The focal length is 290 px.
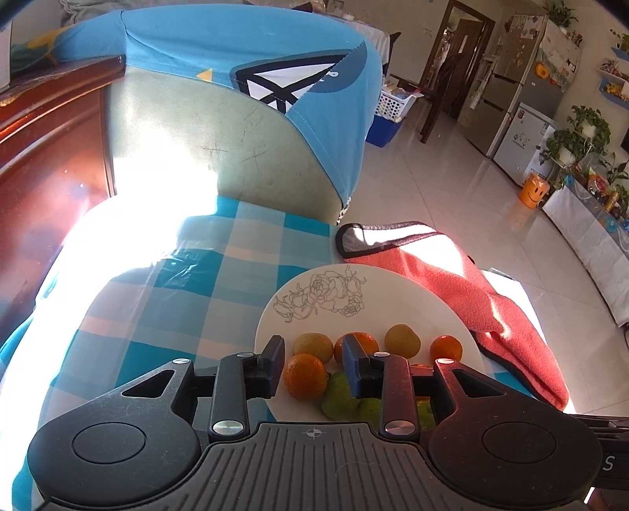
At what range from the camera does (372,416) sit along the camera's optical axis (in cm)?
17.6

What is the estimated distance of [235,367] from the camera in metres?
0.093

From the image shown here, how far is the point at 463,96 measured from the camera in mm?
3260

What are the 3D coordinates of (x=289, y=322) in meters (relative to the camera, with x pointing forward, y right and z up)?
(0.233, -0.021, -0.041)

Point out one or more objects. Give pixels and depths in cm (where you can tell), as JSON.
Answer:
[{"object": "dark red wooden furniture", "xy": [47, 165]}, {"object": "orange", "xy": [306, 375], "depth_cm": 17.7}, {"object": "pale tiled floor", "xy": [452, 189], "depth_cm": 152.4}]

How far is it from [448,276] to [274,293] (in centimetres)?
19.1

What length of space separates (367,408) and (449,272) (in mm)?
198

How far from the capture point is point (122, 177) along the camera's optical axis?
0.318m

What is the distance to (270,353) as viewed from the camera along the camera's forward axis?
0.116m

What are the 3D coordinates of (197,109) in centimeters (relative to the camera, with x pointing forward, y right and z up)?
(26.7, -12.9, 17.8)

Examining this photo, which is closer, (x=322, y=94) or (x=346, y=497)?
(x=346, y=497)

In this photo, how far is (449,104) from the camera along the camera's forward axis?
11.463ft

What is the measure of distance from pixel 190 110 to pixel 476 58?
4929mm

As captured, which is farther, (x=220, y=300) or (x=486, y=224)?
(x=486, y=224)

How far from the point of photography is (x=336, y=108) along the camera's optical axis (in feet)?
0.888

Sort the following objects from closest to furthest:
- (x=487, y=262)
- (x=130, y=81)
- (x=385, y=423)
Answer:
(x=385, y=423), (x=130, y=81), (x=487, y=262)

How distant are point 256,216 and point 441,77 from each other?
7.404 ft

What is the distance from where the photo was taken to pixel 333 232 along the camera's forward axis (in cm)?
35.5
